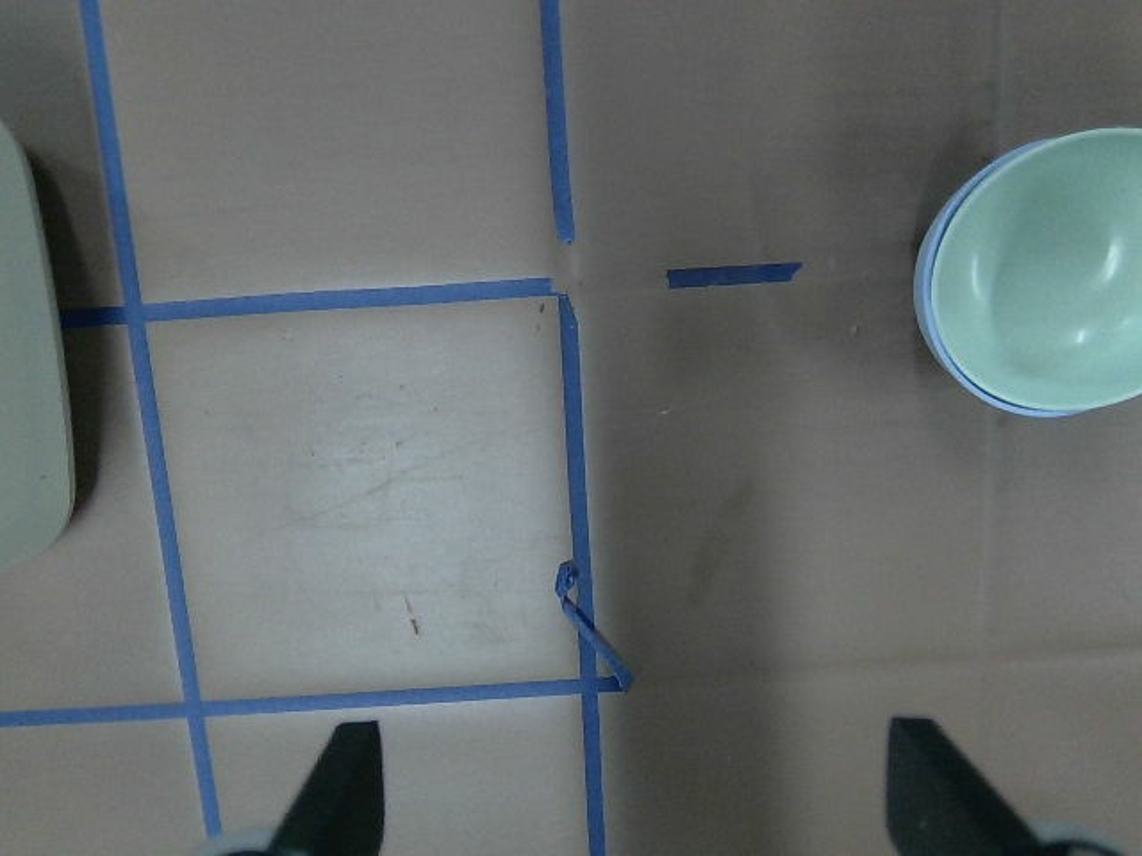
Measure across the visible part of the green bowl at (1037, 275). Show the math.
Physical size ~ 12.7 cm
Edge pixels: (1036, 148), (1036, 407)
Apparent size = 407 - 148 = 259 px
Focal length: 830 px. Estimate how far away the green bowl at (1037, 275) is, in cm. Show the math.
Depth = focal length * physical size / apparent size = 830 * 12.7 / 259 = 40.7 cm
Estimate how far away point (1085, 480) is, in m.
0.480
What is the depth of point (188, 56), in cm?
43.3
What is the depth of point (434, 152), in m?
0.443
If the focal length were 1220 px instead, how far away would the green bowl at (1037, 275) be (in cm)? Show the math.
Depth = focal length * physical size / apparent size = 1220 * 12.7 / 259 = 59.8 cm
